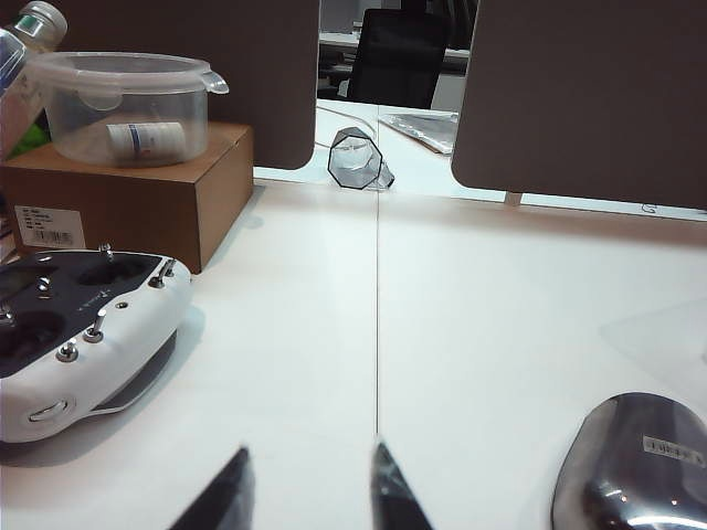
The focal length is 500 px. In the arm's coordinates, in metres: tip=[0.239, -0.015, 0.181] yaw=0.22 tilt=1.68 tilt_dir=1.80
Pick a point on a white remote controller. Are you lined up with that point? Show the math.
White remote controller: at (77, 332)
Where the gripper would land, going straight down: below the picture
Error right in the picture ≈ -0.151 m
Error up in the picture ≈ 0.181 m
Picture right, in the arm's axes = (cos(yaw), sin(yaw)) = (cos(0.22), sin(0.22)) = (0.976, 0.218)
Picture up, in the arm's axes = (-sin(yaw), cos(yaw)) = (-0.218, 0.976)
Move = error right * picture right + error up * picture up = -0.151 * (0.976, 0.218) + 0.181 * (-0.218, 0.976) = (-0.187, 0.144) m
Goal = tip + move = (0.239, -0.015) + (-0.187, 0.144) = (0.052, 0.129) m
Distance to move = sqrt((-0.187)^2 + 0.144^2) = 0.236 m
Lined up (within 0.02 m)? 0.236 >= 0.02, so no
